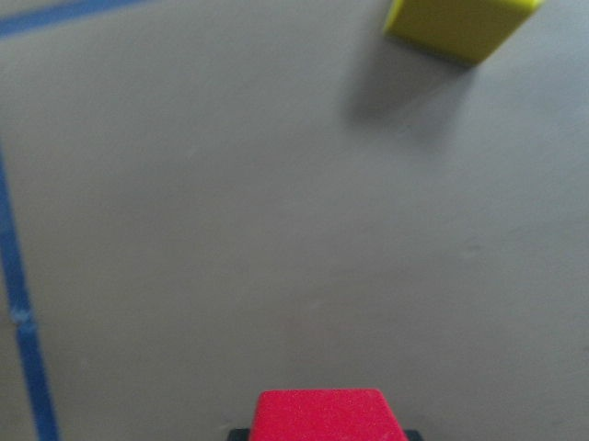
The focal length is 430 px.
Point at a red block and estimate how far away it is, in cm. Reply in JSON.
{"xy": [322, 413], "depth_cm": 15.1}
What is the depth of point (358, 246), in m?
0.199
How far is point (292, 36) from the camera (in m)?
0.205
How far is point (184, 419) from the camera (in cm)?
19.1
